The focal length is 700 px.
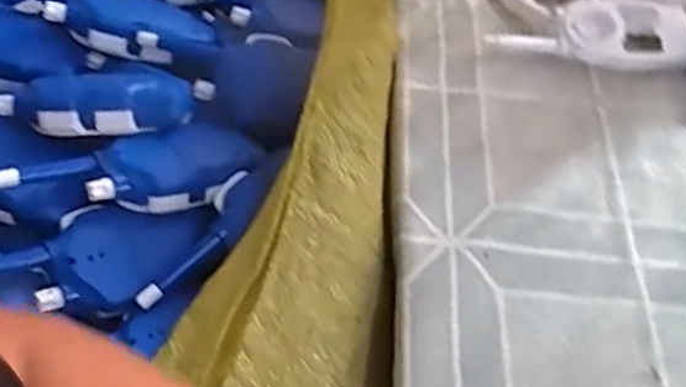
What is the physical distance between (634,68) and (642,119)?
44 mm

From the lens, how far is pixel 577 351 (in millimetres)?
401

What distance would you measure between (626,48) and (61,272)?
422 millimetres

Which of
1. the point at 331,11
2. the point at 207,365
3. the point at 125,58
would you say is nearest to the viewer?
the point at 207,365

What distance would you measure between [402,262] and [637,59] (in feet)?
0.81

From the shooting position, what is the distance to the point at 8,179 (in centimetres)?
39.7

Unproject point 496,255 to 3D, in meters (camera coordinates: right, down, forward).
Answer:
(0.093, 0.038, 0.433)

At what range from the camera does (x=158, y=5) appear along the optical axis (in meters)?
0.53

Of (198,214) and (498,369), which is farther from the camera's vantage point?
(198,214)

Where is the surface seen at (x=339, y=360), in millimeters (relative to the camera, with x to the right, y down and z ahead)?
(-3, 99, 414)

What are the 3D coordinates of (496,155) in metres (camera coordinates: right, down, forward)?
(0.104, -0.026, 0.480)

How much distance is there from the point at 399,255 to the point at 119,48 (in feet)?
0.81

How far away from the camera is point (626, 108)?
0.51 metres

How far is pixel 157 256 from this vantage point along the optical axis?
16.92 inches

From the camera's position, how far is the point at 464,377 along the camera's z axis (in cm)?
38.8

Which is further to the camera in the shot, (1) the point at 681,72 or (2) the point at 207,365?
(1) the point at 681,72

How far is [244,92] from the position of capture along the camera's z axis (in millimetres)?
486

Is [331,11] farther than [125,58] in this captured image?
No

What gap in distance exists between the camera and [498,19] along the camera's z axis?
22.27 inches

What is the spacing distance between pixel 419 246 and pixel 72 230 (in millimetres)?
212

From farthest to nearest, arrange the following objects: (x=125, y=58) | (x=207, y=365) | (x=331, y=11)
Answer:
(x=125, y=58) → (x=331, y=11) → (x=207, y=365)

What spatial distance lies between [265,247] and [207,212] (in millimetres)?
78

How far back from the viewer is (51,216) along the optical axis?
42.3 centimetres
